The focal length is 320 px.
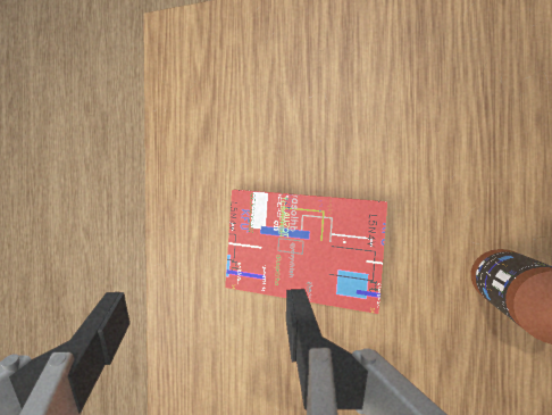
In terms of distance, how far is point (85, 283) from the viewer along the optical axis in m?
1.255

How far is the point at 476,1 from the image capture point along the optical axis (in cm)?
38.1

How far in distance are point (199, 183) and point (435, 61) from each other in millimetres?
351

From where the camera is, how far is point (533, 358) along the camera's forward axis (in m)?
0.402

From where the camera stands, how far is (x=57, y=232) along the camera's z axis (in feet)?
4.160

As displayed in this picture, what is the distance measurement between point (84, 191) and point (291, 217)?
3.736ft

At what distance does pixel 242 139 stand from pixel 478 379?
16.52 inches

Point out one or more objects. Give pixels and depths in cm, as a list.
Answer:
- bottle (544, 299): 29.0 cm
- book (307, 247): 42.5 cm

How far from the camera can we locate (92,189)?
1.219 meters

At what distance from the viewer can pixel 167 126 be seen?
471 mm

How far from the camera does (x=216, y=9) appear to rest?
1.451 feet

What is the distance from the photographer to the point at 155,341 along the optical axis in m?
0.501

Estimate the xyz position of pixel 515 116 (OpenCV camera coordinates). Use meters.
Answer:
(0.274, -0.108, 0.384)

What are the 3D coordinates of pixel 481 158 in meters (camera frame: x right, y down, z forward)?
(0.240, -0.061, 0.394)
